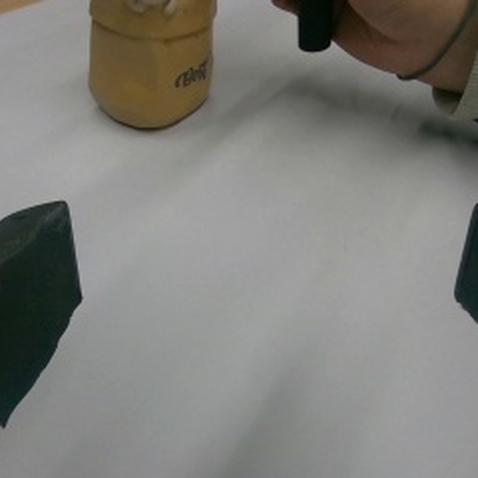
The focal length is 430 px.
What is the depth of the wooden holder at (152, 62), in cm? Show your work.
Physical size ~ 7.6 cm
Edges: (90, 64), (212, 64)
Size in pixels = 212 - 90 = 122 px
Distance = focal length * physical size / size in pixels = 430 * 7.6 / 122 = 26.8 cm
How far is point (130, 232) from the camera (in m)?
0.228
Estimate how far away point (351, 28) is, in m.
0.279
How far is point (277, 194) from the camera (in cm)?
25.8
